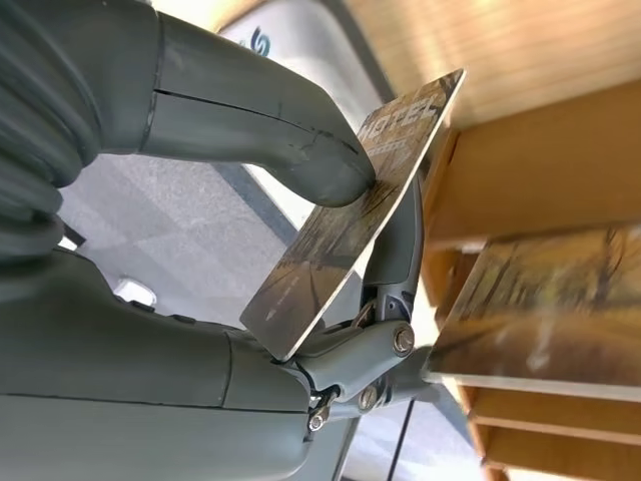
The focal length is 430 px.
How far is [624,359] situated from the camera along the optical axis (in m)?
0.08

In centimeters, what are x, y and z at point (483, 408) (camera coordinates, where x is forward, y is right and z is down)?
(17.7, 6.9, 7.2)

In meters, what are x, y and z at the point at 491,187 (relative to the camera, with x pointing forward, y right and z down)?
(0.161, 0.066, -0.020)

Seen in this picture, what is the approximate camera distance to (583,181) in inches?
5.41

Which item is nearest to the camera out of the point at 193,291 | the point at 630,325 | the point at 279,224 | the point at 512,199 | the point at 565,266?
the point at 630,325

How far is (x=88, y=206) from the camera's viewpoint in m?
2.21

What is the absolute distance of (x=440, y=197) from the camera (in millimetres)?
174

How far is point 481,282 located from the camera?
12.7 cm

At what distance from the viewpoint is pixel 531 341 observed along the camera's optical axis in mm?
97

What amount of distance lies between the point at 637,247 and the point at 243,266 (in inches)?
78.68

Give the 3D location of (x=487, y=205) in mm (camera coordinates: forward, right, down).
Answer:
(155, 62, -13)

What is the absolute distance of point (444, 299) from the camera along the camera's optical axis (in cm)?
16.5

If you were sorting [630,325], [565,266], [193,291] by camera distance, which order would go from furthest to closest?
[193,291], [565,266], [630,325]

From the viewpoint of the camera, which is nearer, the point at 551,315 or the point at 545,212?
the point at 551,315

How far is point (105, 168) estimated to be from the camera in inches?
72.94

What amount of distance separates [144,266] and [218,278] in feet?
1.75

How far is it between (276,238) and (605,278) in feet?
5.49

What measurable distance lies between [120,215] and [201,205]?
587mm

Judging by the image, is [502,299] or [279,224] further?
[279,224]

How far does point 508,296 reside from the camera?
116 mm

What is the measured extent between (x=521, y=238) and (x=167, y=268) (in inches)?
96.04

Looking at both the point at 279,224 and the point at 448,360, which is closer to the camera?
the point at 448,360

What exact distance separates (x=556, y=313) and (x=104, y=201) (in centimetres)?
226.5
